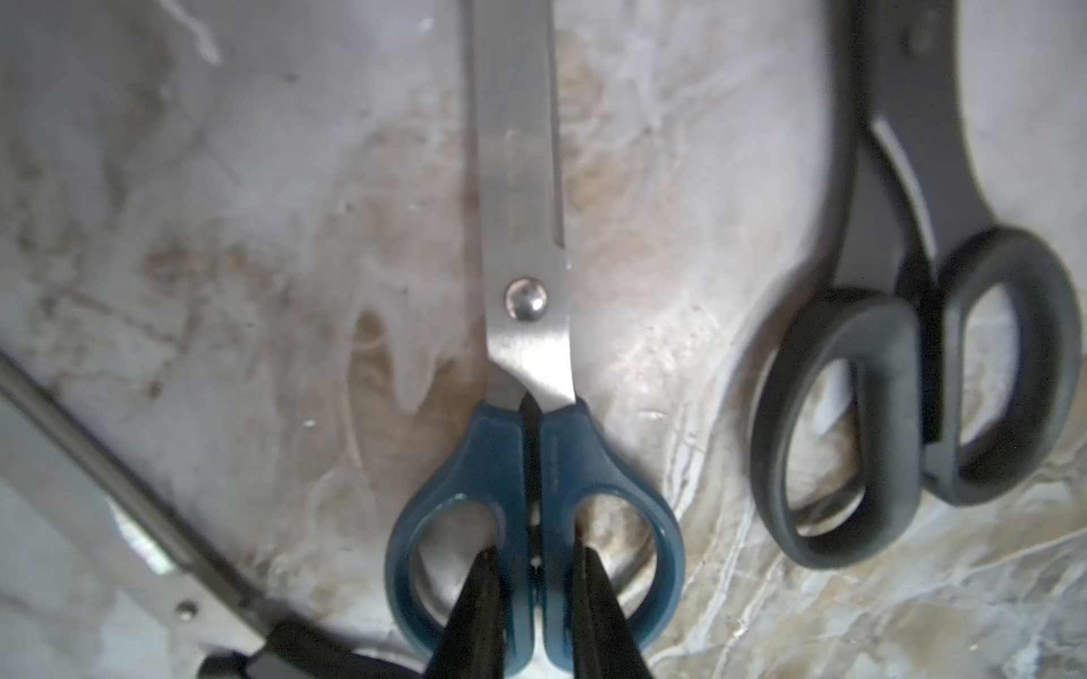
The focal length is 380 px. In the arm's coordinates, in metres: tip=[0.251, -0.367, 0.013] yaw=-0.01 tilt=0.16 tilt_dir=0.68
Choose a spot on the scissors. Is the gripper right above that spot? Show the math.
Scissors: at (507, 161)
Where the gripper would land: (538, 564)
Offset right in the image ≈ -0.005 m
Offset up in the image ≈ 0.086 m
Image right, in the arm's axes = (cos(yaw), sin(yaw)) = (cos(-0.01), sin(-0.01)) = (1.000, -0.010)
Image up, in the arm's axes = (-sin(yaw), cos(yaw)) = (0.010, 1.000)
Move = offset right × image right + offset up × image up = -0.005 × (1.000, -0.010) + 0.086 × (0.010, 1.000) = (-0.004, 0.086) m
New position = tip + move = (0.251, -0.367) + (-0.004, 0.086) = (0.247, -0.281) m
Distance to move = √((-0.004)² + 0.086²) = 0.086 m
Lined up (within 0.02 m)? 0.086 ≥ 0.02, so no
